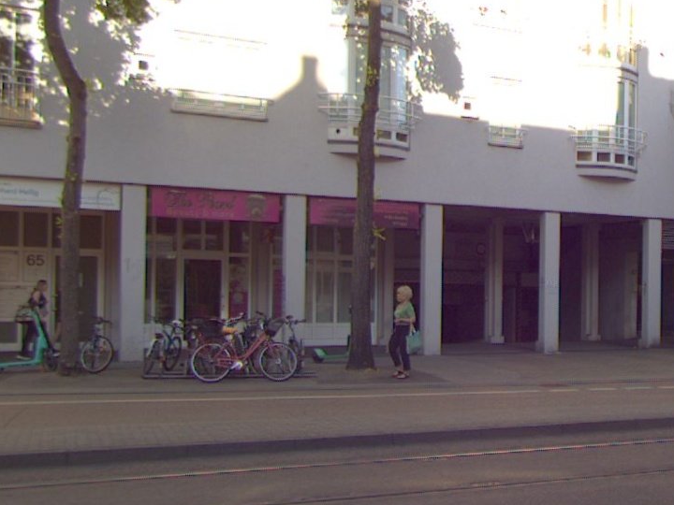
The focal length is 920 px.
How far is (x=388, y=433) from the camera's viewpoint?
948 cm

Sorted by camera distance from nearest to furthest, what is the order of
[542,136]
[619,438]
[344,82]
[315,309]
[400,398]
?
[619,438], [400,398], [344,82], [542,136], [315,309]

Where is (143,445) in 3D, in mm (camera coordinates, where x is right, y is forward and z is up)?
(-1700, 8894, -1704)

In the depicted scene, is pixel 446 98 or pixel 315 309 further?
pixel 315 309

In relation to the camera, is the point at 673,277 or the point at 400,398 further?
the point at 673,277

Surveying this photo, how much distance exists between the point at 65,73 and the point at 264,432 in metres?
8.66

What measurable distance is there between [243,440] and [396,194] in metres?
13.1

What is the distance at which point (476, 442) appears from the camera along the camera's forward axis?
358 inches

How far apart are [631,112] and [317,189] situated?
8963 mm

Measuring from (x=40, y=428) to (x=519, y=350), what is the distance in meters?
13.5

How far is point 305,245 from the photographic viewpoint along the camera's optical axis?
79.3 ft

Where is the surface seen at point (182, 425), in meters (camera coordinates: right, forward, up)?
(-1.50, 9.76, -1.68)

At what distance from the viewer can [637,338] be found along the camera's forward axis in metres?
24.1

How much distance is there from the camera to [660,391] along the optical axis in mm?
12519

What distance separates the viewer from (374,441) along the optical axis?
930 centimetres

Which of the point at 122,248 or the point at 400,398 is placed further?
the point at 122,248

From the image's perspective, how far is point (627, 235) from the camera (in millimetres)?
27074

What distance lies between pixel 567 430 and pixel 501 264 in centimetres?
2159

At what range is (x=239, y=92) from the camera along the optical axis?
68.2ft

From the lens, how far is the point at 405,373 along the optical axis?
55.0ft

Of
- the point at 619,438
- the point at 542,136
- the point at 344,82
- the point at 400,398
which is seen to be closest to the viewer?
the point at 619,438

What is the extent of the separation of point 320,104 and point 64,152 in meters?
6.57

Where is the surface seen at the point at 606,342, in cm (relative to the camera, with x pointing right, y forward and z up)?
(695, 2304, -224)
